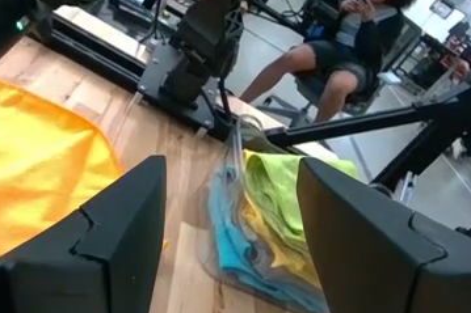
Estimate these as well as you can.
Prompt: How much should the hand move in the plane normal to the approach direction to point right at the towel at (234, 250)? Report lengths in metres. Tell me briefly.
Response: You'd move 0.022 m to the right and 0.226 m down.

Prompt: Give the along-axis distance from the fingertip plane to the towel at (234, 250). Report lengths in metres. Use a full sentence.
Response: Projected onto the approach axis, the distance from the fingertips to the towel at (234, 250) comes to 0.251 m.

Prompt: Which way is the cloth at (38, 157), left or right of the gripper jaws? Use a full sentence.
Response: In the photo, the cloth at (38, 157) is found to the left of the gripper.

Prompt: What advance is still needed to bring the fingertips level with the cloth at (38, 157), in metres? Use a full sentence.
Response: The forward offset of the cloth at (38, 157) from the gripper's fingertips along the gripper's pointing direction is 0.279 m.

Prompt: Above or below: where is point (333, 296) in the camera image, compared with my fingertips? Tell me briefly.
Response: In the camera image, point (333, 296) is below the fingertips.

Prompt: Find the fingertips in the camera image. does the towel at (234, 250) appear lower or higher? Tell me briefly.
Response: In the camera image, the towel at (234, 250) appears lower than the fingertips.

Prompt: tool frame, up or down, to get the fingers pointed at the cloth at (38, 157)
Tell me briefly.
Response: You'd move down.

